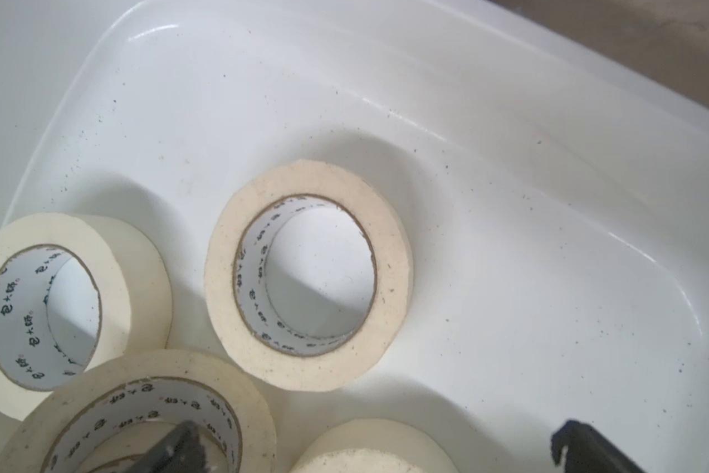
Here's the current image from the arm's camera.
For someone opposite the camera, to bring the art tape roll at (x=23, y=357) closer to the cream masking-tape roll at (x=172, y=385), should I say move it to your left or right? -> left
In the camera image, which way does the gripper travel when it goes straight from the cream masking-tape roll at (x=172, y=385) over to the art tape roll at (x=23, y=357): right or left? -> left
